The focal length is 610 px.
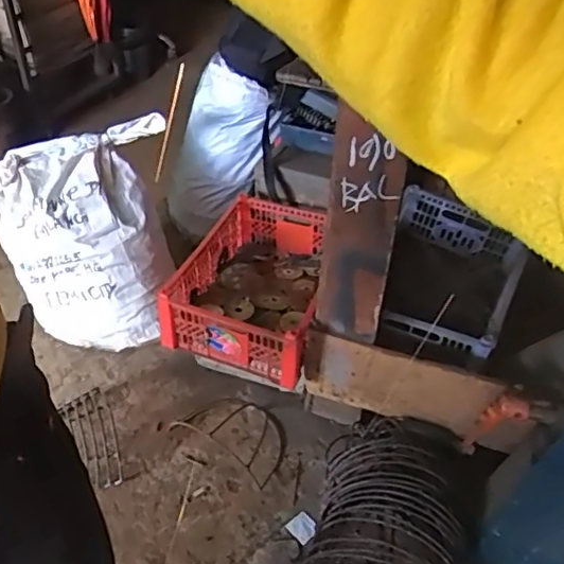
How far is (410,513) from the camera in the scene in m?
1.10

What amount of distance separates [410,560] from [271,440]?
385 millimetres

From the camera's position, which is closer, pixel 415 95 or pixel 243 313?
pixel 415 95

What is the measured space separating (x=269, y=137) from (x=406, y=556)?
40.07 inches

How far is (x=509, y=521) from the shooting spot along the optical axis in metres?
1.08

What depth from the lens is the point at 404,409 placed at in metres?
1.25

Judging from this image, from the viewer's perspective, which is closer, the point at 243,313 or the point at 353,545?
the point at 353,545

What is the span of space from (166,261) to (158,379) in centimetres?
28.9

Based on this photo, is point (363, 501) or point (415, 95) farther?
point (363, 501)

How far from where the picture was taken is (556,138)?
12.8 centimetres

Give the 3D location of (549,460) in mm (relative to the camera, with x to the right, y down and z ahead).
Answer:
(434, 291, 1008)

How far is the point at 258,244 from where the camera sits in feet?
5.19

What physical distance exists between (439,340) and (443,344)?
13 millimetres

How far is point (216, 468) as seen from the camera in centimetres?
127.3

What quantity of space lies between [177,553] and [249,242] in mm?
777

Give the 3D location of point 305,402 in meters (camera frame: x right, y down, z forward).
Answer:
(0.055, 0.281, 1.419)

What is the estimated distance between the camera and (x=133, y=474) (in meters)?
1.24

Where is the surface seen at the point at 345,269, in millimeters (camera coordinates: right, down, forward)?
(114, -22, 1114)

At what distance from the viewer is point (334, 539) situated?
3.612 ft

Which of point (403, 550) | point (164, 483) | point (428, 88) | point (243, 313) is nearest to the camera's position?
point (428, 88)

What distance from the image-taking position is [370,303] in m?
1.14

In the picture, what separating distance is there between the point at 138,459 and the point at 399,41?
125.0 cm

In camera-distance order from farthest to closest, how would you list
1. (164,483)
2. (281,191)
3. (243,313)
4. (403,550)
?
(281,191), (243,313), (164,483), (403,550)
